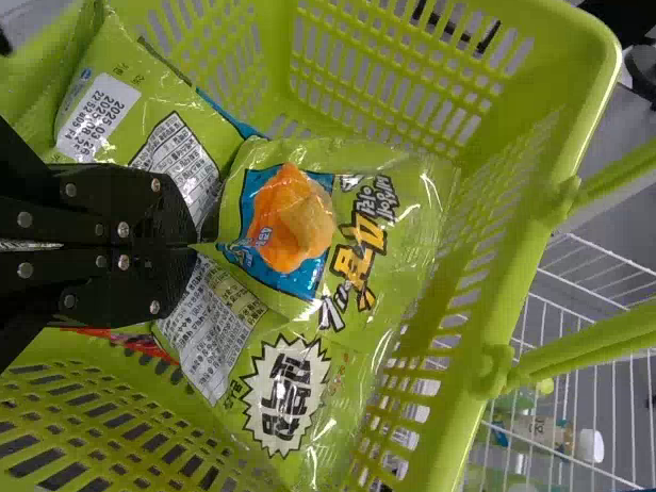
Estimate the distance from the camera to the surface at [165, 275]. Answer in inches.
6 inches
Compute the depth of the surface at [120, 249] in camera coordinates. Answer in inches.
5 inches
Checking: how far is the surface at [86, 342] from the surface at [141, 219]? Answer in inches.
9 inches
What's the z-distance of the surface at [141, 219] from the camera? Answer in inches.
6 inches
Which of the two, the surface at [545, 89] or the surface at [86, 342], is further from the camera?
The surface at [86, 342]
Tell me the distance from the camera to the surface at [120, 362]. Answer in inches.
13 inches
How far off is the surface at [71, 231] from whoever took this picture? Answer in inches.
4 inches
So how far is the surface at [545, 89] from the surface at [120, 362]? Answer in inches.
14 inches
